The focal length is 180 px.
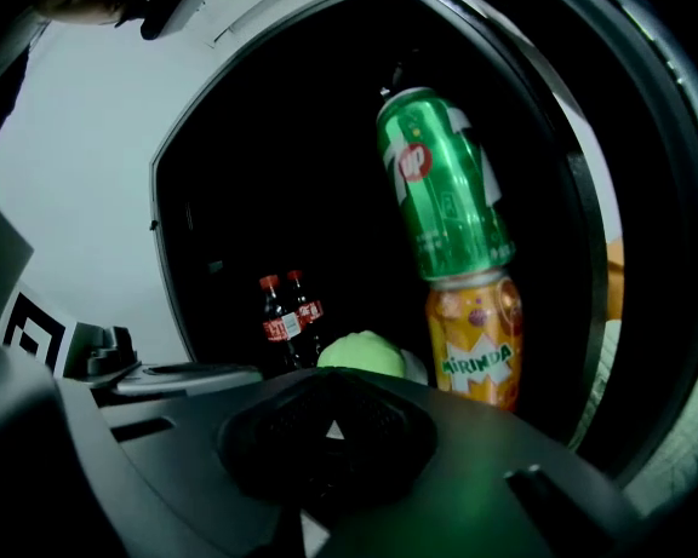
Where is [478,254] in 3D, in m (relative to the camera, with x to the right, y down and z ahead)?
(0.061, -0.011, 0.077)

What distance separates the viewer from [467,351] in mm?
86

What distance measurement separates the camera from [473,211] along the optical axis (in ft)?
0.244

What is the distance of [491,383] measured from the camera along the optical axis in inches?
3.15

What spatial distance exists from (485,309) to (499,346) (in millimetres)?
22

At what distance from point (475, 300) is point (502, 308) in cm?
1.5

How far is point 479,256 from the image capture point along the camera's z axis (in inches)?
3.01

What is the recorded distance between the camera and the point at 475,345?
0.083m

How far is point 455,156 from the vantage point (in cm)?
7.2

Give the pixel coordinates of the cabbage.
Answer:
(364, 354)

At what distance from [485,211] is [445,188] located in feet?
0.071

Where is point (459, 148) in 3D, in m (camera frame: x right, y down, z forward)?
(0.054, -0.063, 0.071)

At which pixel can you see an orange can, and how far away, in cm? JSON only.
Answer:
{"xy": [474, 338], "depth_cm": 8.3}

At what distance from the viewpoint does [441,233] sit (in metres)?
0.084

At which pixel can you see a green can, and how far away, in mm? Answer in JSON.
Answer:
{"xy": [446, 187], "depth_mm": 77}

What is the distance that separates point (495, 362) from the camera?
0.258 feet
